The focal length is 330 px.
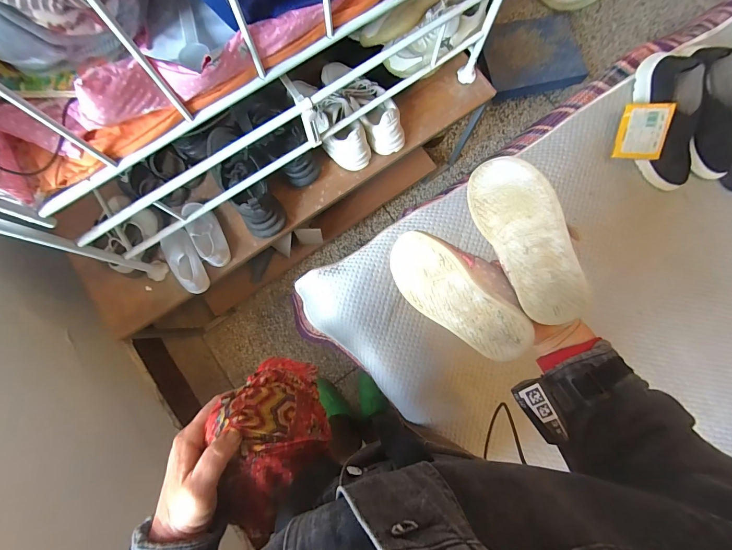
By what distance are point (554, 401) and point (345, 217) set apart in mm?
1065

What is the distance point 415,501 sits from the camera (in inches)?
7.29

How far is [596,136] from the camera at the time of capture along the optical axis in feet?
2.600

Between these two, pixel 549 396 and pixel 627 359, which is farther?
pixel 627 359

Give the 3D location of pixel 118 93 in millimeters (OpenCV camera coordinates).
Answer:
(-294, -215, 393)

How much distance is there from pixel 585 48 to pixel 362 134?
5.276ft

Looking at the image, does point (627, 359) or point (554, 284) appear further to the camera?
point (627, 359)

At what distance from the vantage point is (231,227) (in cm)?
88.4

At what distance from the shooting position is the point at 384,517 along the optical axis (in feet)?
0.562

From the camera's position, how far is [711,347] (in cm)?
74.2

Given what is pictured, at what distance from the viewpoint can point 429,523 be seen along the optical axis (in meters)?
0.167

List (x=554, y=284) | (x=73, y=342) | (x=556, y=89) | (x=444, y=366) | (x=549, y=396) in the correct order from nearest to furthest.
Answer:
(x=554, y=284), (x=549, y=396), (x=444, y=366), (x=73, y=342), (x=556, y=89)

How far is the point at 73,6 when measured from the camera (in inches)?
14.11

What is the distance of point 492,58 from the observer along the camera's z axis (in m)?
1.459

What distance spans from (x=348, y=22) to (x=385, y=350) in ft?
1.993

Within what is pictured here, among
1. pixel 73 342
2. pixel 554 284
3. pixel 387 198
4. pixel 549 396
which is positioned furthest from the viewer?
pixel 387 198

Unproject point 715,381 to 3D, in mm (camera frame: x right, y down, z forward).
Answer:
(778, 237, 734)

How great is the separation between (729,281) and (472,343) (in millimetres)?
859

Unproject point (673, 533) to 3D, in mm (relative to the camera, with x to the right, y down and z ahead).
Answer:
(147, 124, 158)

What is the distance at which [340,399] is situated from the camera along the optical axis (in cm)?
121.9

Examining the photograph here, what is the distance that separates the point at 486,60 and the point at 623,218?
1.075 meters

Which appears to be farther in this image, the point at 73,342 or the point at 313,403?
the point at 73,342

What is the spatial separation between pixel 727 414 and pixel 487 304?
2.724 ft
